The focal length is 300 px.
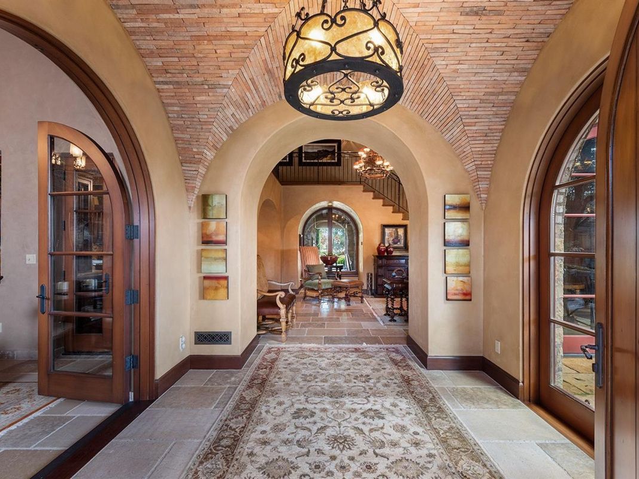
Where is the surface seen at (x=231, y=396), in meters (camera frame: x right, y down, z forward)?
(-0.85, 1.51, 2.90)

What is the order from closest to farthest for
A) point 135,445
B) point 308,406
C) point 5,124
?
1. point 135,445
2. point 308,406
3. point 5,124

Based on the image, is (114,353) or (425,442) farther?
(114,353)

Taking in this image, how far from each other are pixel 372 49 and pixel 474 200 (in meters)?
2.71

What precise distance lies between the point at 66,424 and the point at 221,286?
173cm

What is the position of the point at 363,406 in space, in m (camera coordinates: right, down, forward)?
(0.39, 1.47, 2.66)

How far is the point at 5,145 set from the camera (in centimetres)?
374

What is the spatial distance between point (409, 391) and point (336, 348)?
1.39 meters

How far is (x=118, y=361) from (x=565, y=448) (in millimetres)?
3633

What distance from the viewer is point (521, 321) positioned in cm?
282

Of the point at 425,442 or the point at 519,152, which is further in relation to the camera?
the point at 519,152

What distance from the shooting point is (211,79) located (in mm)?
2774

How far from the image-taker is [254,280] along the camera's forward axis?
4425 millimetres

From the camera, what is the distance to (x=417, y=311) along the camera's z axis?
3987 millimetres

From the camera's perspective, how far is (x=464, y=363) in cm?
351

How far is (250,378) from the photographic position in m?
3.28

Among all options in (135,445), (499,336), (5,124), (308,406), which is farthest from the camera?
(5,124)

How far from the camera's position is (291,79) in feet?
4.72

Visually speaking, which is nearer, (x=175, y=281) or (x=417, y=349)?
(x=175, y=281)

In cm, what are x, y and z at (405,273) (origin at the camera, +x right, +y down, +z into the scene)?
(190, 76, 667)

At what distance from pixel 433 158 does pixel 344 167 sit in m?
6.32

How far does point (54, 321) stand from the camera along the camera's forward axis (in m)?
2.78

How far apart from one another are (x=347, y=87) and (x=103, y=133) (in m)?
2.86
